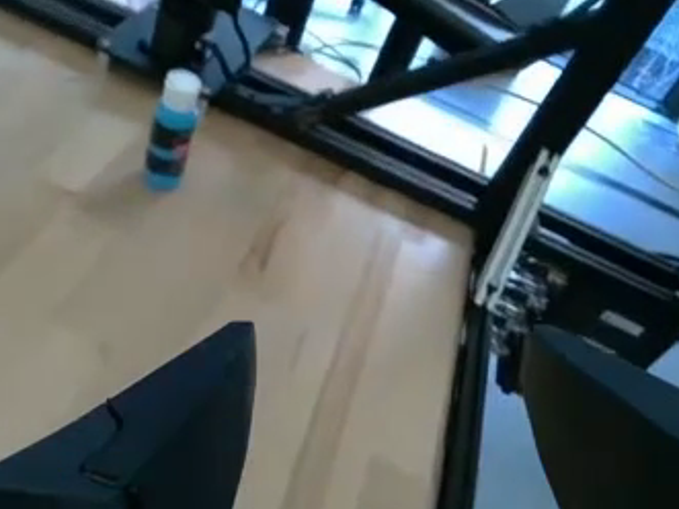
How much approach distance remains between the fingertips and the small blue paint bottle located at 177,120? 0.422 meters
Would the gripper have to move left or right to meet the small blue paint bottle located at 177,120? left
